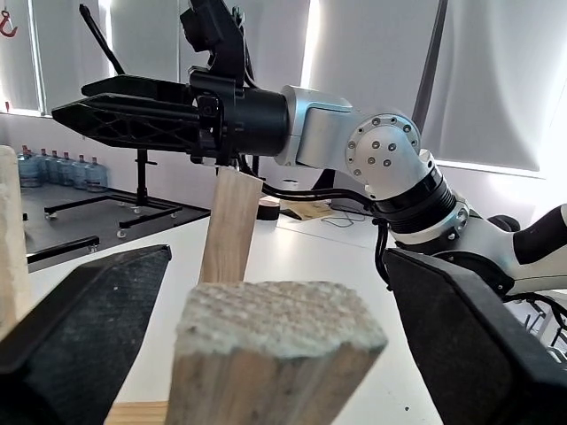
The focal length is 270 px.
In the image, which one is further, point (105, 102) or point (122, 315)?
point (105, 102)

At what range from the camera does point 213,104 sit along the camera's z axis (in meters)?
0.181

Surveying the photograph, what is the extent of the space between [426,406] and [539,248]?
0.658 ft

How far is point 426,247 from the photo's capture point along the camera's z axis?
252 millimetres

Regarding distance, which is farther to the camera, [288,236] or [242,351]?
[288,236]

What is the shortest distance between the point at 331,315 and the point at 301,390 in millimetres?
21

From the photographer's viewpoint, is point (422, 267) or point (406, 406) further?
point (406, 406)

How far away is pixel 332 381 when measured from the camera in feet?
0.234

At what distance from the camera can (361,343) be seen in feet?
0.233

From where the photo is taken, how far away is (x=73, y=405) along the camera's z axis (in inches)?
2.10

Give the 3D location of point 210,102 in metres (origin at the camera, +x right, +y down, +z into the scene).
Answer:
(-0.049, -0.087, 0.180)

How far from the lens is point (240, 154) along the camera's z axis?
0.678ft

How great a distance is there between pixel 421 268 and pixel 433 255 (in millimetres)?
199

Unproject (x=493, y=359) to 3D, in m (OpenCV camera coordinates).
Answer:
(0.039, 0.024, 0.050)

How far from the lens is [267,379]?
0.209 feet

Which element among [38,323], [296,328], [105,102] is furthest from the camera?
[105,102]

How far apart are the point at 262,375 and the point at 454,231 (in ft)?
0.800

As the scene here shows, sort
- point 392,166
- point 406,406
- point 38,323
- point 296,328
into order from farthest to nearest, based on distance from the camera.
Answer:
point 406,406 > point 392,166 > point 296,328 > point 38,323

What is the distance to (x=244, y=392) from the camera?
0.064 metres

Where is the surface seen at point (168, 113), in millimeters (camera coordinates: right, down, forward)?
(-74, -75, 172)

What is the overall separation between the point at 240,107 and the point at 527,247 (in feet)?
0.910

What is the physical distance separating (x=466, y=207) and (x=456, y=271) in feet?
0.724

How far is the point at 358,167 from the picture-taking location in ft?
0.723
